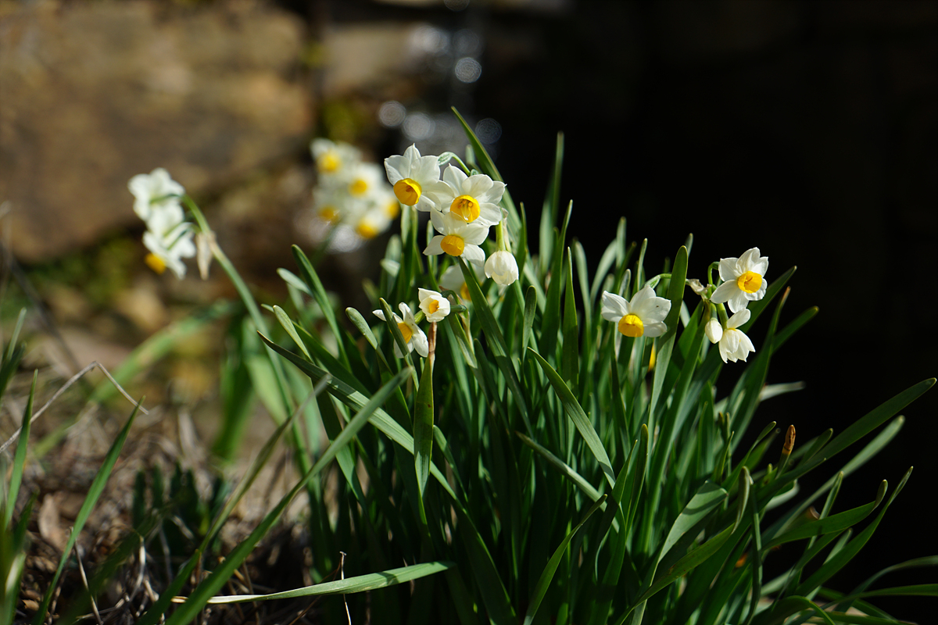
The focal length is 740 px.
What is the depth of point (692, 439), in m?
0.469
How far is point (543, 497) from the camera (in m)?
0.427
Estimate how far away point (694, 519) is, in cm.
40.9
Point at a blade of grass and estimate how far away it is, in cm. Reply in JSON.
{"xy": [348, 583], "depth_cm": 37.9}
